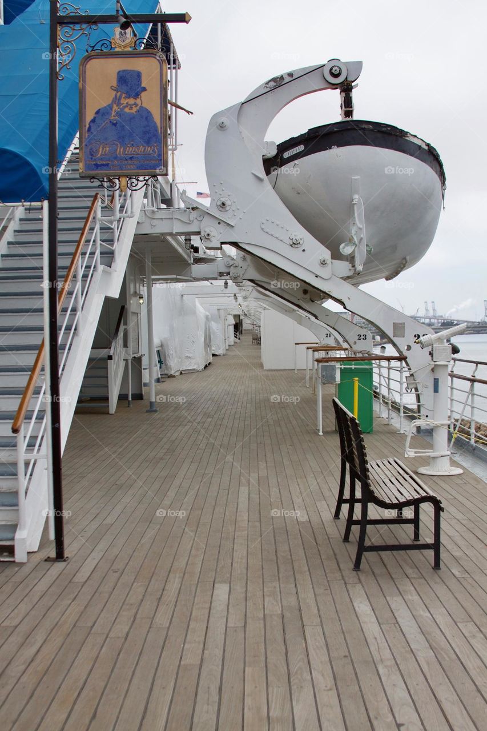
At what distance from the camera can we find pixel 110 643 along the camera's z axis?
9.41 feet

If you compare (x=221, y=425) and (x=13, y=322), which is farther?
(x=221, y=425)

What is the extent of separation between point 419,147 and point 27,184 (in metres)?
5.23

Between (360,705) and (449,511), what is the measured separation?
107 inches

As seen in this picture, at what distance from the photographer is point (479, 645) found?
2.80m

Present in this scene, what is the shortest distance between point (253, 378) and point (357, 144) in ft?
35.7

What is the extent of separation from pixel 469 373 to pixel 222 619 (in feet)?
136

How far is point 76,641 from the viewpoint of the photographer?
2.91 m

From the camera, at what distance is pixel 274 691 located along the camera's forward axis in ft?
8.11

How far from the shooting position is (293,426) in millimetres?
9367

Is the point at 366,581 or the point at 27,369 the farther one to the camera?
the point at 27,369

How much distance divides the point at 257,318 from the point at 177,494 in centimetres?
3764

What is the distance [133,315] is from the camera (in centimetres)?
1234

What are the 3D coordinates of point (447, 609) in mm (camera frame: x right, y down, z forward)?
(1083, 1293, 3162)

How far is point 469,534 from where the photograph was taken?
14.1ft

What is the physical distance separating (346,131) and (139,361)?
22.6ft

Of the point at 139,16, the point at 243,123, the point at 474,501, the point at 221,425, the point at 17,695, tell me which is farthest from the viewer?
the point at 221,425

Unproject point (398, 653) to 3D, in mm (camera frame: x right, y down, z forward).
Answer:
(714, 1322, 2744)

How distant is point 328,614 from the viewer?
314cm

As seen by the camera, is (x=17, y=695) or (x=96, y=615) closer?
(x=17, y=695)

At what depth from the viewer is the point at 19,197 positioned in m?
5.74

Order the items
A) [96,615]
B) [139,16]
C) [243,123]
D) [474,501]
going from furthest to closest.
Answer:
[243,123]
[474,501]
[139,16]
[96,615]

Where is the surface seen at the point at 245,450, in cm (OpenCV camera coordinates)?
(2, 107, 750)
